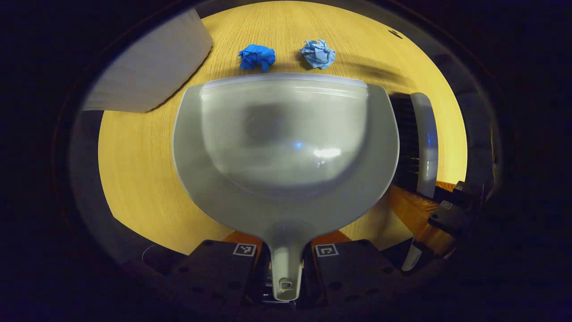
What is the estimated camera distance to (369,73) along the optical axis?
12.6 centimetres

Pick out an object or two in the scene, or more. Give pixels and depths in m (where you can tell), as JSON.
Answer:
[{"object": "wooden desktop", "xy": [134, 170]}, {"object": "grey broom", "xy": [422, 138]}, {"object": "grey dustpan", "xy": [286, 143], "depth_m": 0.131}, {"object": "pale ribbed garbage bin", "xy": [147, 71]}]

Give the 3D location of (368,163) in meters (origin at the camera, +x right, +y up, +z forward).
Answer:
(0.079, 0.000, 0.120)

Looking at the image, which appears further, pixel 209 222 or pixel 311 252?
pixel 209 222

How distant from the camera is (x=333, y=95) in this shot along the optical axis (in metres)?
0.12

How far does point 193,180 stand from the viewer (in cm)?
10.9

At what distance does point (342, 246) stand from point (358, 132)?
0.12 meters

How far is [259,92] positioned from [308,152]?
0.266 ft

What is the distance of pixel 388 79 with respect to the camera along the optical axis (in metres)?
0.13

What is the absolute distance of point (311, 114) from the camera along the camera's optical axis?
0.13 m

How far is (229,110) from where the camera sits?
0.12 m

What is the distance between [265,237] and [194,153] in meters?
0.11

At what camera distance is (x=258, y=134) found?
131 mm

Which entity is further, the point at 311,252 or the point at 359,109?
the point at 359,109

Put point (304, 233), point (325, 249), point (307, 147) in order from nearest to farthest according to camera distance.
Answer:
1. point (325, 249)
2. point (304, 233)
3. point (307, 147)

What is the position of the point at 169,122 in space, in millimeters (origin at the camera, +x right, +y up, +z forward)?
(-152, 60, 134)

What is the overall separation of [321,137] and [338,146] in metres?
0.02

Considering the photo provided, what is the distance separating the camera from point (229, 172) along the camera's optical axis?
135mm
